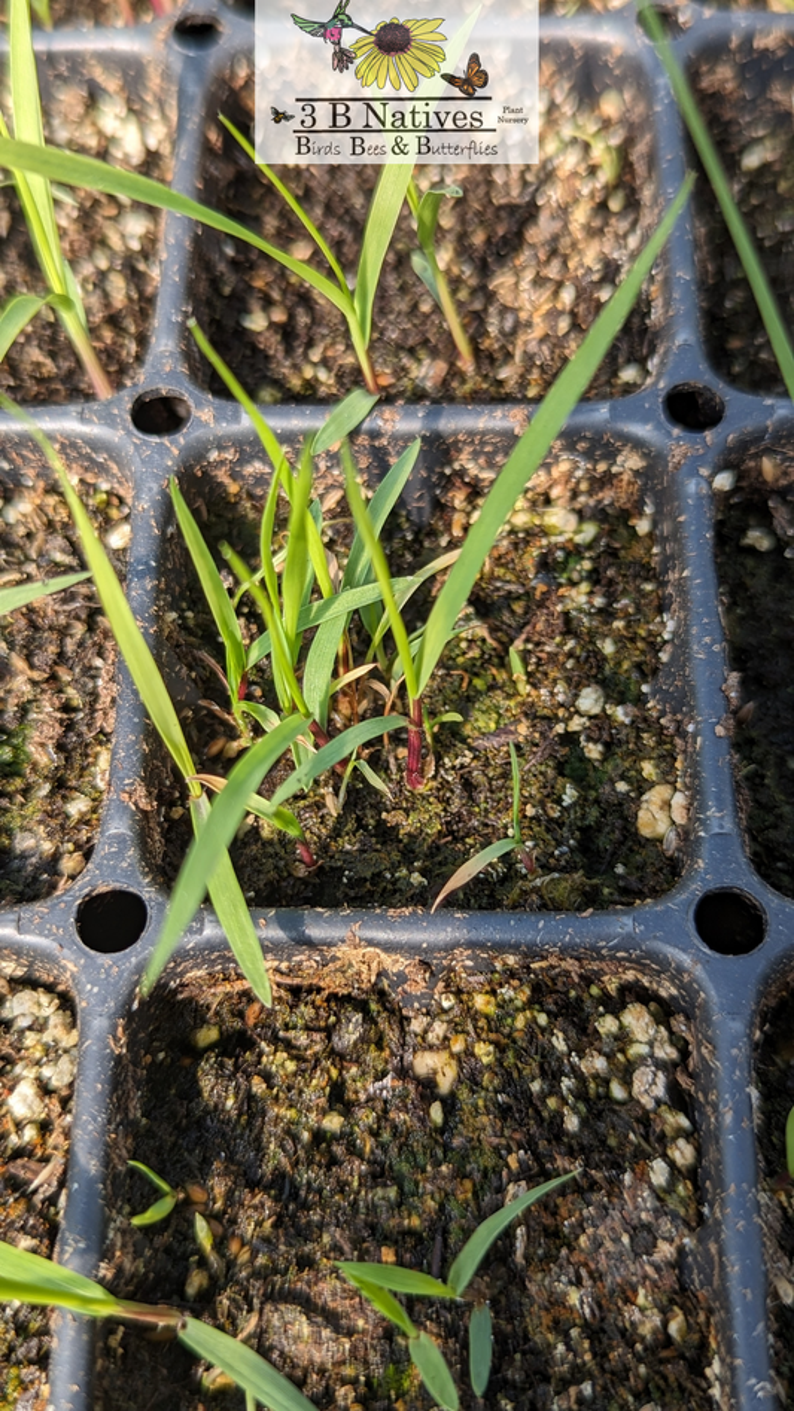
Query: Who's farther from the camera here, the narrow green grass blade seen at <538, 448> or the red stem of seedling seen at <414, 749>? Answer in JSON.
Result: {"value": "red stem of seedling"}
